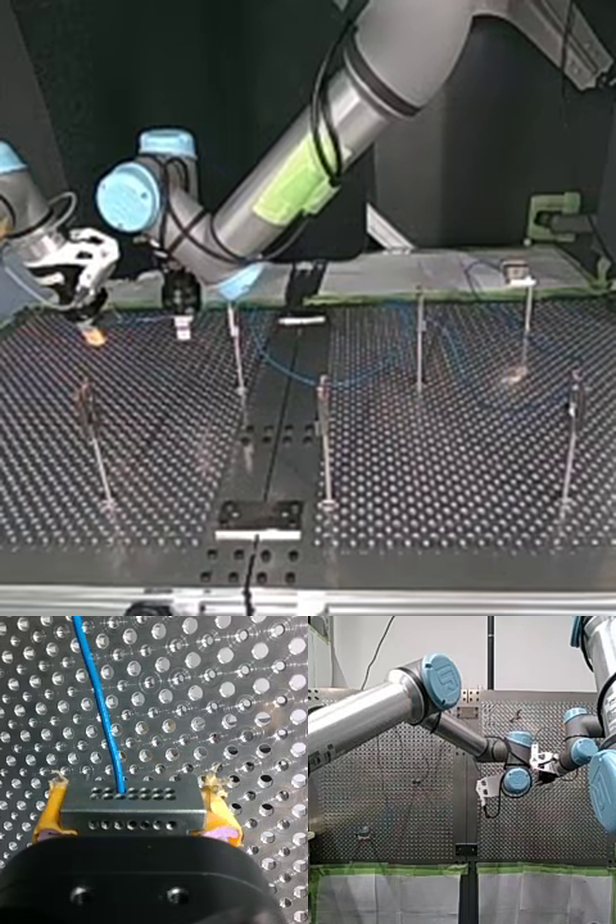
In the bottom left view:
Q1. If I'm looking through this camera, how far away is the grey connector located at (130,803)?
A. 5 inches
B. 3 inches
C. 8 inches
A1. A

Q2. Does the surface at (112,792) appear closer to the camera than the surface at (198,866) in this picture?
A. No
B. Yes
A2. A

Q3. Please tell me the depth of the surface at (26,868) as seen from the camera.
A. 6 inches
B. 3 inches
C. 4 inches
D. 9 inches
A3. B

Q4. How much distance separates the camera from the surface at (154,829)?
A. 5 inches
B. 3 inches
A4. A

